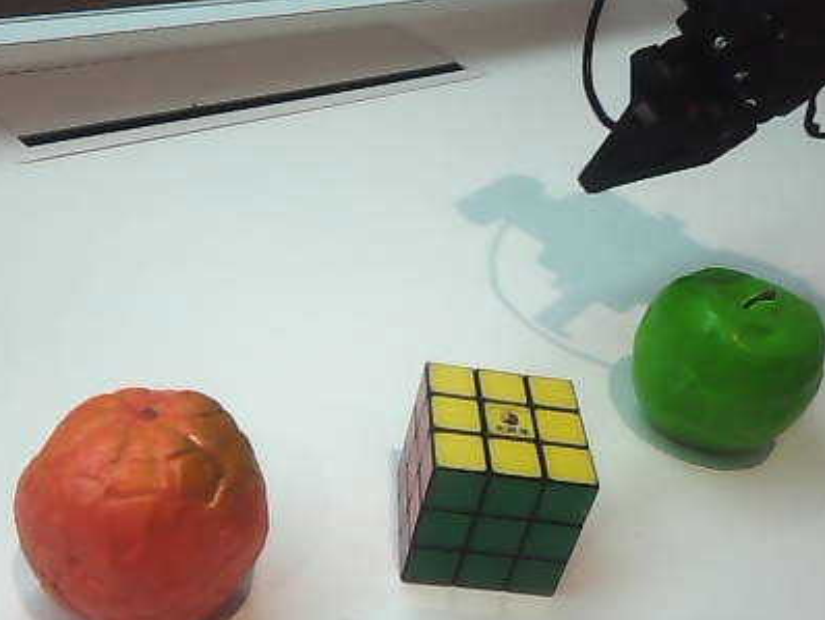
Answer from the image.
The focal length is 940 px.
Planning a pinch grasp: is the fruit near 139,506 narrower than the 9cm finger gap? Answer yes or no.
Yes
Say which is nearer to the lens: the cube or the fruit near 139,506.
The fruit
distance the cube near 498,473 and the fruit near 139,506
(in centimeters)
Roughly 11.4cm
